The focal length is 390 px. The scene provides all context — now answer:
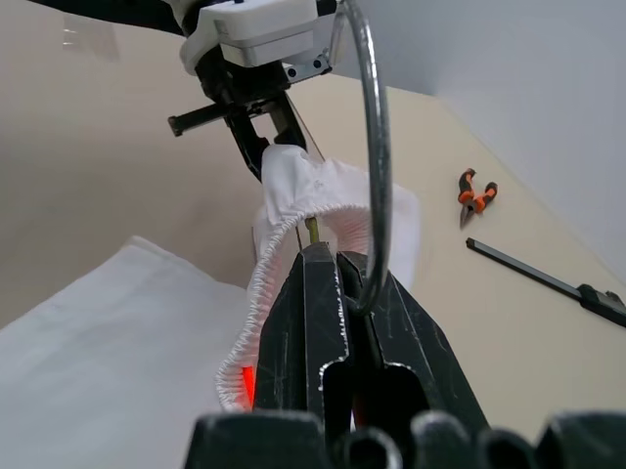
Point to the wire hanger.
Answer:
[376,175]

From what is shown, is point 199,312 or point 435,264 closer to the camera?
point 199,312

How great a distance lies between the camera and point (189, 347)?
0.254m

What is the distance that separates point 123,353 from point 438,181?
475 millimetres

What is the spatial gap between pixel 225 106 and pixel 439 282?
0.951 ft

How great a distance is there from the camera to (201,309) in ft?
0.906

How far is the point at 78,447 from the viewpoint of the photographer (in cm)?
19.7

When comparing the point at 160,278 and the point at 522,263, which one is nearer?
the point at 160,278

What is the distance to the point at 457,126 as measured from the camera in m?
0.794

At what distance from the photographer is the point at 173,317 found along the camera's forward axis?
26.5 cm

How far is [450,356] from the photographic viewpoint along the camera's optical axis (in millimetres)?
61

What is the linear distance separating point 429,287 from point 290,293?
1.169 feet

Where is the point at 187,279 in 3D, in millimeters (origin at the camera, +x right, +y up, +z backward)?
(-89, -37, -290)

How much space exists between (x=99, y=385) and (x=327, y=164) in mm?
180

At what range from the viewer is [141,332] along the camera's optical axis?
0.821 ft

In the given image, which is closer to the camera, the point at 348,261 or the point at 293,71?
the point at 348,261

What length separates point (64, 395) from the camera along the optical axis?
0.690 feet

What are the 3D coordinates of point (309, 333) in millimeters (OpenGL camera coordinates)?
(1, -16, -60)
